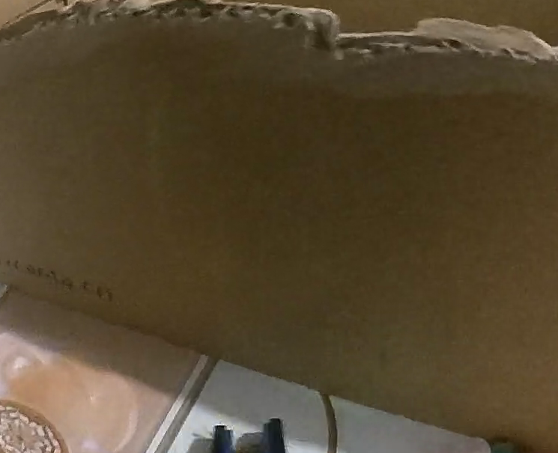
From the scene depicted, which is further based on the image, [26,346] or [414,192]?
[26,346]

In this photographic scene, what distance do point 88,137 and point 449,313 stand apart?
79mm

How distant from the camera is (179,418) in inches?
5.03

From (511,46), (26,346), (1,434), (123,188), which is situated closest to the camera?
(511,46)

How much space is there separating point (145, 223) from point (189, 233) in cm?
1.1

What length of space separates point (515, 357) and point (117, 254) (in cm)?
10.0

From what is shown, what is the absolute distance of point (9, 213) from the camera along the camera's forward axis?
0.121m

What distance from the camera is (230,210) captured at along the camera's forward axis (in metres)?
0.088

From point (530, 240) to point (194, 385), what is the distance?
0.108 meters

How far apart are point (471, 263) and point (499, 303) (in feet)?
0.039

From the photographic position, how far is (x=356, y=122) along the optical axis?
2.54 inches

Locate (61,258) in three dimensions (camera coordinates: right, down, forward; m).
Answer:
(-0.066, 0.008, 0.130)

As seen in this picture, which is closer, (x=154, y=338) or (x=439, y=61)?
(x=439, y=61)

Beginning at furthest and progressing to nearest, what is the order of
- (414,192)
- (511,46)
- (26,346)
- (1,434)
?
(26,346), (1,434), (414,192), (511,46)

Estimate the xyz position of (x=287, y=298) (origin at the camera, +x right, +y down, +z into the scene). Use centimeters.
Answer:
(0.2, 1.6, 10.3)

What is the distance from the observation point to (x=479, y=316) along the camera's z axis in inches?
3.27

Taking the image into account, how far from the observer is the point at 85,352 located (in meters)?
0.146

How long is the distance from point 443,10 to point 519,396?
0.221 m

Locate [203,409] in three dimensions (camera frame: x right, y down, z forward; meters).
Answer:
(-0.023, 0.055, 0.130)

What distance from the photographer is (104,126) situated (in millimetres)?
81

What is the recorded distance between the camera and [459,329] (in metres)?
0.088

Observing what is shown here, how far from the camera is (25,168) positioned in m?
0.101

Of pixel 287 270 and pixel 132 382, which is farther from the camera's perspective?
pixel 132 382
